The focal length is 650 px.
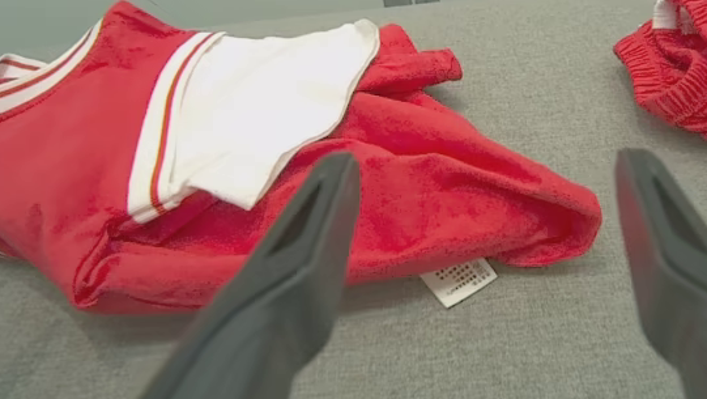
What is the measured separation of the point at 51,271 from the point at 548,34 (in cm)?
32.0

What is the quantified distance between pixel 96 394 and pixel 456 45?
0.290 m

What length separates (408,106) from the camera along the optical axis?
0.319 meters

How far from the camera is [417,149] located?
0.985 ft

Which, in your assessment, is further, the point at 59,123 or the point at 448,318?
the point at 59,123

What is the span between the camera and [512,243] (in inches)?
10.17

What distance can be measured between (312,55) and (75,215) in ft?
0.463

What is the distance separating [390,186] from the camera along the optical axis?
10.82 inches

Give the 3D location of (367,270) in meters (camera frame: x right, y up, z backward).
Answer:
(0.006, -0.027, -0.258)

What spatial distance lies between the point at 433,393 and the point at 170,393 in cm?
18.3

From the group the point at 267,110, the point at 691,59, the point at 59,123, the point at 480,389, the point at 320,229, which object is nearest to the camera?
the point at 320,229

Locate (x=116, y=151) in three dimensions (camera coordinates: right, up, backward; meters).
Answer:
(-0.114, 0.025, -0.338)

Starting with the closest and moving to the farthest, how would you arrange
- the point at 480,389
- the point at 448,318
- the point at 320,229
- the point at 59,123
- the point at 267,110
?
1. the point at 320,229
2. the point at 480,389
3. the point at 448,318
4. the point at 267,110
5. the point at 59,123

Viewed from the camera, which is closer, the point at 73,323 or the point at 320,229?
the point at 320,229

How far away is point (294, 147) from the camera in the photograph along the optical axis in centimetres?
31.2

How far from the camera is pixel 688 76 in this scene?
0.927 ft

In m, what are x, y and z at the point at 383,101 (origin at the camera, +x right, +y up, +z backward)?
(0.015, 0.050, -0.328)

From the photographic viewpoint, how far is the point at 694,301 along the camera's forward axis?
2.97 inches

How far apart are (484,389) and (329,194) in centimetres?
16.4

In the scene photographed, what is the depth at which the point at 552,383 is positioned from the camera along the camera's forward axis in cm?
23.4

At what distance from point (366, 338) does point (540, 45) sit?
9.60 inches

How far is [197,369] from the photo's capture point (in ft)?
0.245

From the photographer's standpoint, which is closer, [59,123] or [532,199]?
[532,199]
